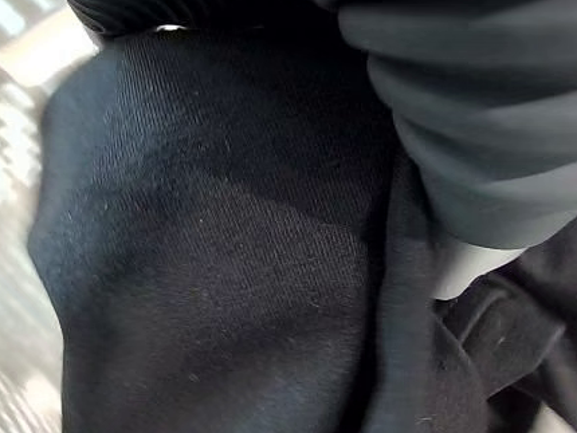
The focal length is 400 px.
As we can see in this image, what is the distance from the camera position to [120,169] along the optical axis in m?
0.068

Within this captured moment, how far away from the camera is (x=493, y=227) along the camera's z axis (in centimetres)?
6.8

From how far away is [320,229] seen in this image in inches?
2.97

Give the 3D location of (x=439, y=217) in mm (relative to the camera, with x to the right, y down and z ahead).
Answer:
(27, 0, 75)

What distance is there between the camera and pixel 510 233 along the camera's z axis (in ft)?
0.225

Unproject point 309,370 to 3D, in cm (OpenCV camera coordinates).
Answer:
(0.4, 2.7, 7.0)

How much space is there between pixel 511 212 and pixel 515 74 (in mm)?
23

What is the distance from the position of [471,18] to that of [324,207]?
3.8 cm

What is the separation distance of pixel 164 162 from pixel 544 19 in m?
0.055

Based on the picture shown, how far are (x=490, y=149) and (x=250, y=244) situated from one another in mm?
41

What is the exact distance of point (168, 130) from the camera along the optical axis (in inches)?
2.71

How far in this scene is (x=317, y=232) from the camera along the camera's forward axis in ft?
0.247

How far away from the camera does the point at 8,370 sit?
11.2 cm

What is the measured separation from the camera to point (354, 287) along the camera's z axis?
0.074 metres

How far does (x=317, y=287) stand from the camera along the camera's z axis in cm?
7.4

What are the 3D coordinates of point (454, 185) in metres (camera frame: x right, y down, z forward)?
(0.025, -0.005, 0.064)

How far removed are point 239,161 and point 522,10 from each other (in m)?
0.046
